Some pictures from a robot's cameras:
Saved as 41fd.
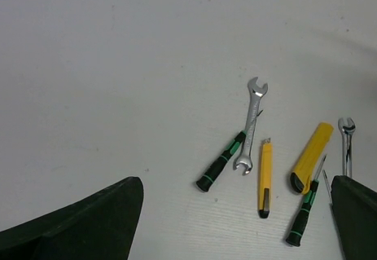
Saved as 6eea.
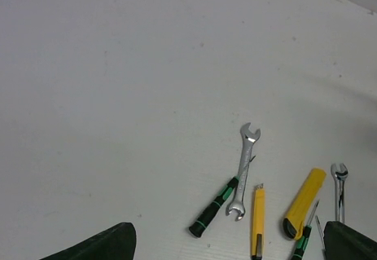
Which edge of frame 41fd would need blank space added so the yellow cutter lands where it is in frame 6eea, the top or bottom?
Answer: Top
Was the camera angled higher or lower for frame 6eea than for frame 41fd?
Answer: Higher
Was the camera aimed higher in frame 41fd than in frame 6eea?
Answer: No
